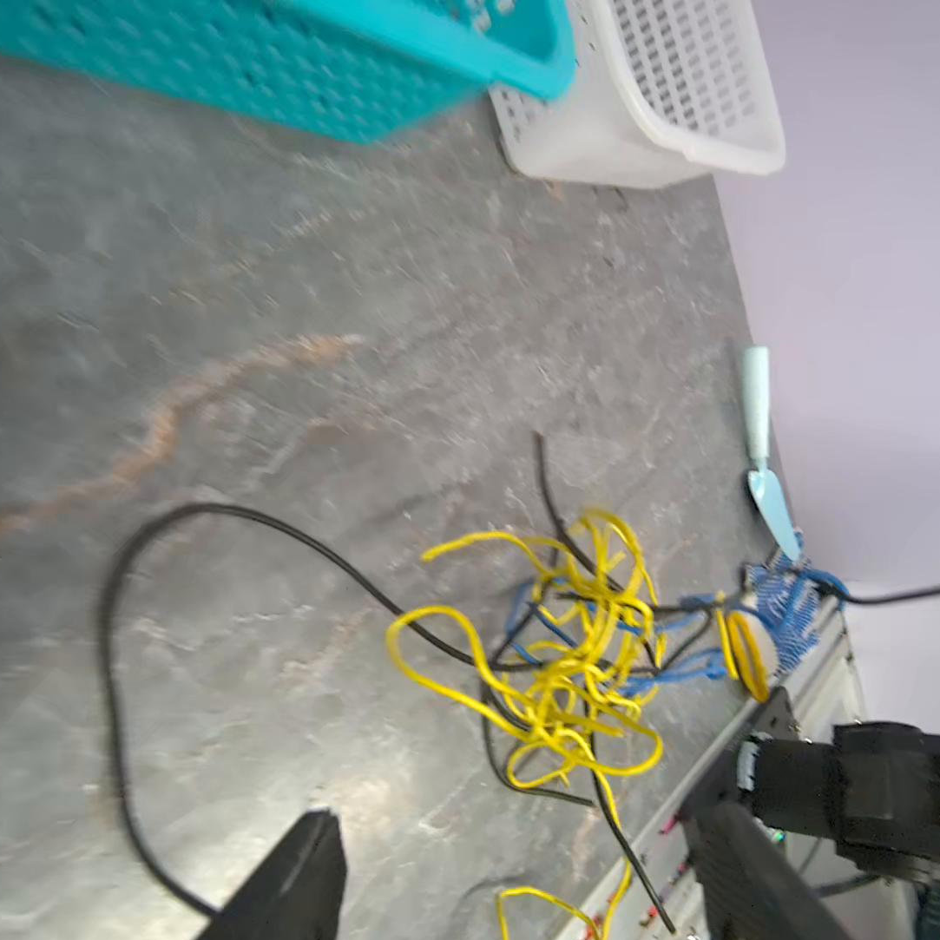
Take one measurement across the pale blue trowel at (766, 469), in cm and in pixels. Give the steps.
Physical size: about 18.1 cm
Opposite edges: (746, 349), (780, 549)
Size in the image = sqrt((780 - 746)^2 + (549 - 349)^2) = 203 px
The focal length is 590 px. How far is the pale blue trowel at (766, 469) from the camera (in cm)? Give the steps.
Depth = focal length * physical size / size in the image = 590 * 18.1 / 203 = 52.6 cm
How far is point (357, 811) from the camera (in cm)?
24.1
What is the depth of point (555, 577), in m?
0.346
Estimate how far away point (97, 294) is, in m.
0.204
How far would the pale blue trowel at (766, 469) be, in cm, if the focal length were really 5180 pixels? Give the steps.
Depth = focal length * physical size / size in the image = 5180 * 18.1 / 203 = 461.9 cm
